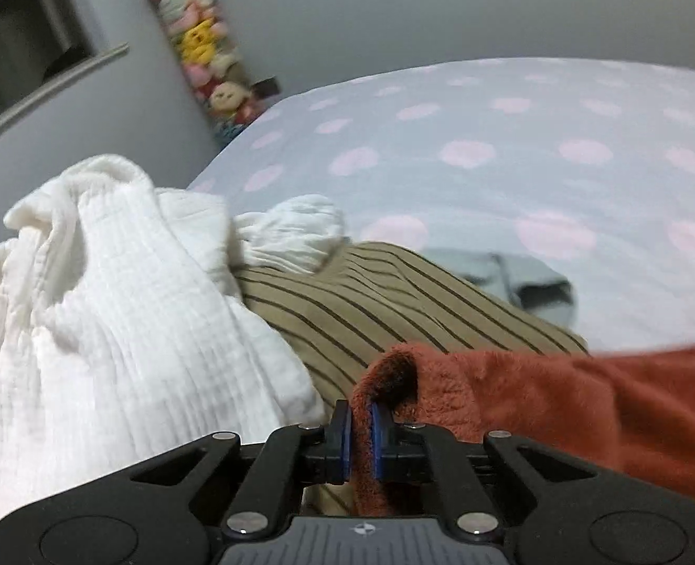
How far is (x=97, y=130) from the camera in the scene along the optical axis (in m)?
1.261

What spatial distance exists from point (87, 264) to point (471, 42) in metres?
1.502

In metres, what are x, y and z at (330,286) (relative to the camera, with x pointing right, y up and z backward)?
(-0.010, -0.002, -0.223)

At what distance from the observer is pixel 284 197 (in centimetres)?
50.4

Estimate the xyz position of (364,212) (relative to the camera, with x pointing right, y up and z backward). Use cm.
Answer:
(1.8, 7.7, -41.8)

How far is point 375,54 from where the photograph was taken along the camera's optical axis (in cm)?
137.9

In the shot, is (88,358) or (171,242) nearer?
(88,358)

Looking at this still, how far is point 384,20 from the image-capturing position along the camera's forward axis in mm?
1265

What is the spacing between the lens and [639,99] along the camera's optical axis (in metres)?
0.477

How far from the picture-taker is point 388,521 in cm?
5.8

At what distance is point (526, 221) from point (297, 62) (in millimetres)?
1555

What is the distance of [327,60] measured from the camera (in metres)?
1.468

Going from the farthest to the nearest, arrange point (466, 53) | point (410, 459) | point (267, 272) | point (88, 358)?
point (466, 53)
point (267, 272)
point (88, 358)
point (410, 459)

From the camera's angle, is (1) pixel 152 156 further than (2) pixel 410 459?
Yes

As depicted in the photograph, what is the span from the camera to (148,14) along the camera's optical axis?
138.5 cm

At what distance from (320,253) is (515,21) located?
1.396 metres

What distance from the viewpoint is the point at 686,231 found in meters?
0.264

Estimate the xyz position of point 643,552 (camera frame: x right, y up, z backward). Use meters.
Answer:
(0.048, -0.043, -0.036)

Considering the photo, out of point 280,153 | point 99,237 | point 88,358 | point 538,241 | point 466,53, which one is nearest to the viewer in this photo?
point 88,358

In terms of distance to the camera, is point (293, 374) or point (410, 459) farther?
point (293, 374)

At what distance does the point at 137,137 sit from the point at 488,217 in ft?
5.308

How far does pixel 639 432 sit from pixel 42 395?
10.95 inches
